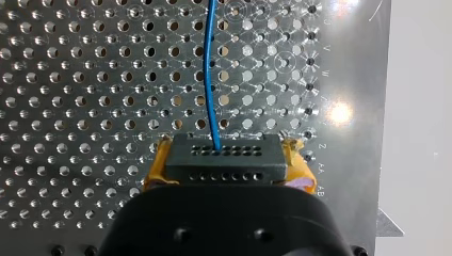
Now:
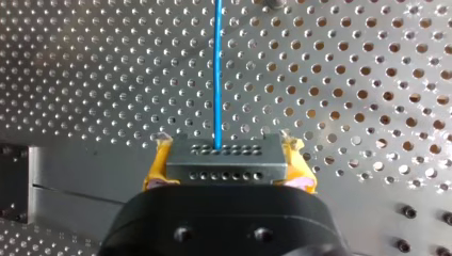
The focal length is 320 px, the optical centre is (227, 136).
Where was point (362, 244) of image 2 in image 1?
out of view
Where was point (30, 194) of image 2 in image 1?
out of view
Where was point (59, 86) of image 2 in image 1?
out of view
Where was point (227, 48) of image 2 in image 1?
out of view
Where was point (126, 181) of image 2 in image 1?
out of view
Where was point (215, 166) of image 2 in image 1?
moved
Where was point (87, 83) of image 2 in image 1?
out of view
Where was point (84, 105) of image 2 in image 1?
out of view
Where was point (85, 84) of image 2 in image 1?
out of view
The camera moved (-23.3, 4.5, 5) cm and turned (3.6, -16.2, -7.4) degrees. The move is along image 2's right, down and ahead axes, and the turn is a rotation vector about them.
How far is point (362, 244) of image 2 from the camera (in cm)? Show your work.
Same point in image 1: out of view, so can't triangulate
Depth ≈ 28.3 cm
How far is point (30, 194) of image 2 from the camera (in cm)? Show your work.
Same point in image 1: out of view, so can't triangulate
Depth ≈ 40.2 cm
